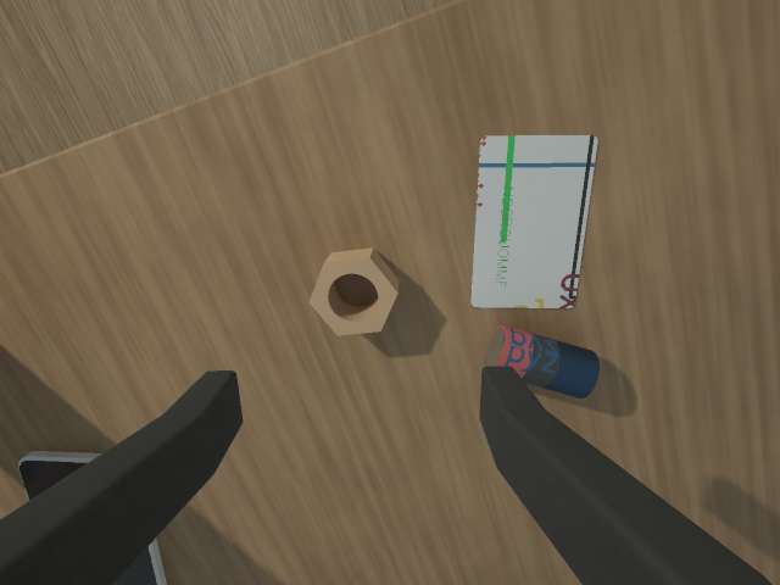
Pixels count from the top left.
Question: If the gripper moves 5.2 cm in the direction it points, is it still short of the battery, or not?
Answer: Yes.

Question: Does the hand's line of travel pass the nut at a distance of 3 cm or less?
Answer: Yes.

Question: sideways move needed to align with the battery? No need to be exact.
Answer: 9 cm to the right.

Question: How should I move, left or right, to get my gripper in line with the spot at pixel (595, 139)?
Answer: Right.

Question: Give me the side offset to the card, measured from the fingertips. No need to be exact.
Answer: 8 cm to the right.

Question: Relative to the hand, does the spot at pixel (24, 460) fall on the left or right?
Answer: Left.

